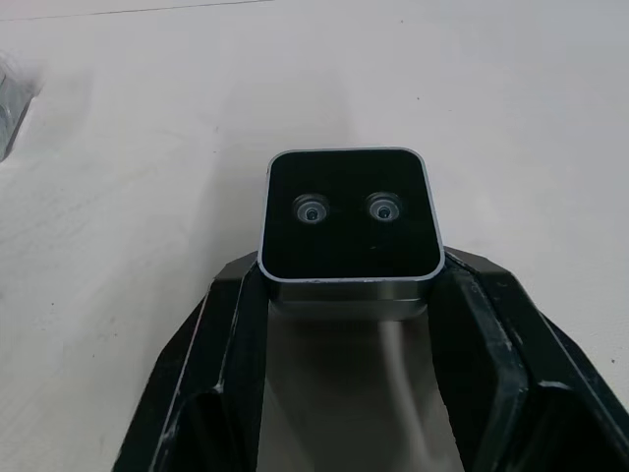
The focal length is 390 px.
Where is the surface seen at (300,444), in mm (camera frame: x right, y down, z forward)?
(-2, 46, 84)

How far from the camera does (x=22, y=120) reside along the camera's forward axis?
15.8 cm

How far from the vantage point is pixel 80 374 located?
9.8 centimetres

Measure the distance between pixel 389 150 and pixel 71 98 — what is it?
0.479ft

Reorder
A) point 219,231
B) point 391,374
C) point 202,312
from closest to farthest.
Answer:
point 202,312 < point 391,374 < point 219,231

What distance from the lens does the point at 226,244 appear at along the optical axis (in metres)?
0.118

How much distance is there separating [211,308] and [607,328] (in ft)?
0.318

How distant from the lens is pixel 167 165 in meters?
0.142

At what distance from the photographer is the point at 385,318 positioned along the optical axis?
94mm

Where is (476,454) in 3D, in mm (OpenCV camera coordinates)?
(28, 37, 65)

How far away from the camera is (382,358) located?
0.093 metres

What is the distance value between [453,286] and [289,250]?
34 mm

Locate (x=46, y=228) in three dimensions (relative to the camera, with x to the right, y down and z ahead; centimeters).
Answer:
(-8.8, -0.2, 12.7)

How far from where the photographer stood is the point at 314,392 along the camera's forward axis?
0.089 metres

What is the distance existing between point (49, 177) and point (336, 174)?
11.2 centimetres

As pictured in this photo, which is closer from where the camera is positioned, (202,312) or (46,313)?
(202,312)

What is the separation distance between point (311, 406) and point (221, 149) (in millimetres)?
98

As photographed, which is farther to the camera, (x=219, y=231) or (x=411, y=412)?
(x=219, y=231)

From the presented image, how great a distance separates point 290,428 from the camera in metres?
0.086

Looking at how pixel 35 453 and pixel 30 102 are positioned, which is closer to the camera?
pixel 35 453

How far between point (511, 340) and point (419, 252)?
0.087 ft

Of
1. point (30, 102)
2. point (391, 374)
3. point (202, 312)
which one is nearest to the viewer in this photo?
point (202, 312)

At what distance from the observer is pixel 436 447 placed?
0.084 m
